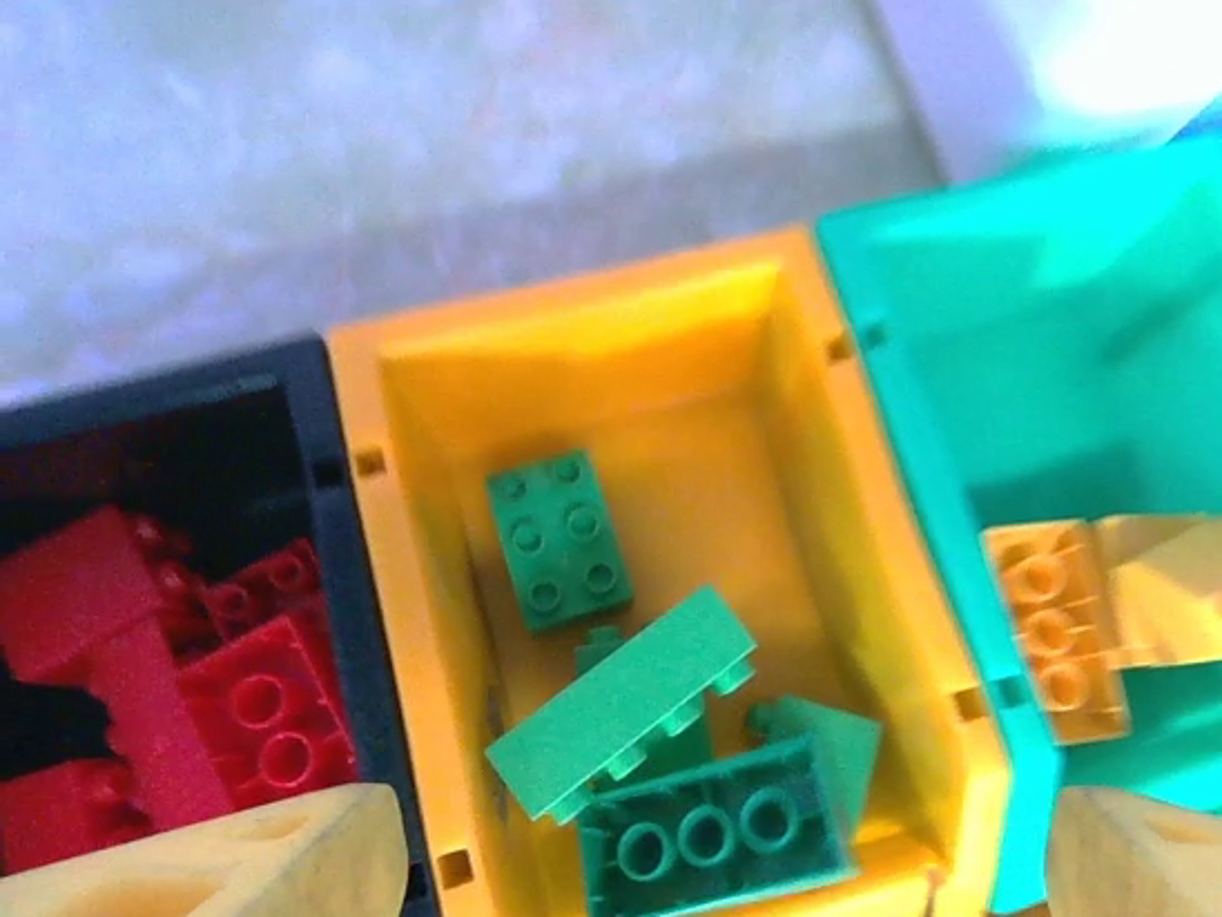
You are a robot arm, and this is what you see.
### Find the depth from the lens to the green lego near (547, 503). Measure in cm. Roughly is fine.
25

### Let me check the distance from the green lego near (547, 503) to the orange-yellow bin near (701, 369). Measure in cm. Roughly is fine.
6

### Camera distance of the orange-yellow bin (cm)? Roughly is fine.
26

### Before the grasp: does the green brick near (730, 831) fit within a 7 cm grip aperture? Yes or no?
Yes

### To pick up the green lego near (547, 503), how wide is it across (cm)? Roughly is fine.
3

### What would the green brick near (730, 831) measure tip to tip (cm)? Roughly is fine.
6

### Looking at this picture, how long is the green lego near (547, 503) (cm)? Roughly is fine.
5

